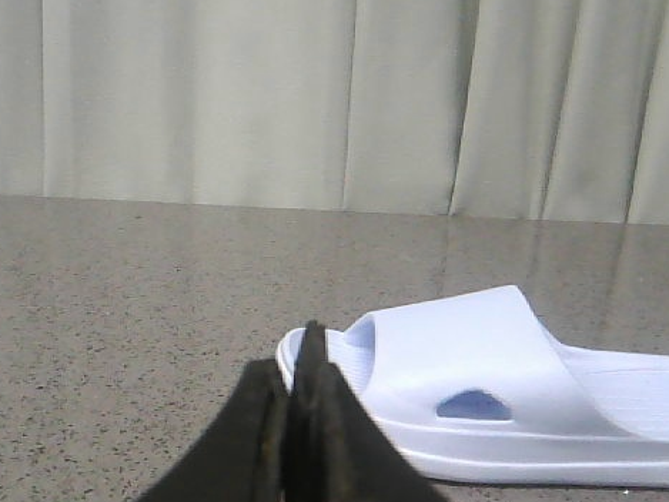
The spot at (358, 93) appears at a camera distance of 709 millimeters.
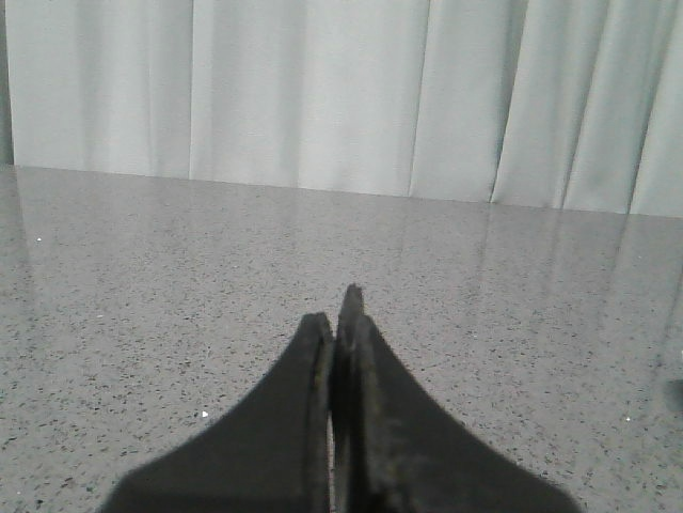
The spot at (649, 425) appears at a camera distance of 280 millimeters.
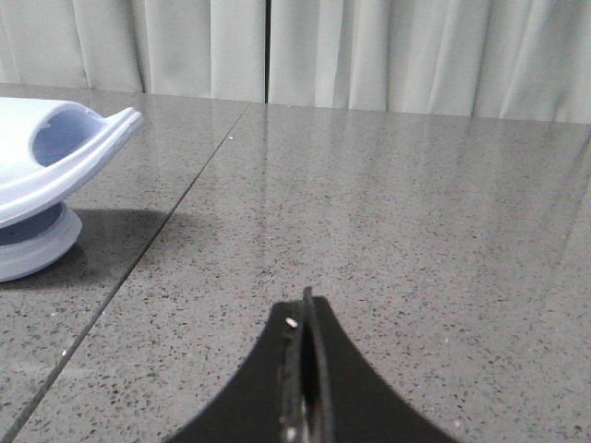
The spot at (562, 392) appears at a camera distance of 214 millimeters.
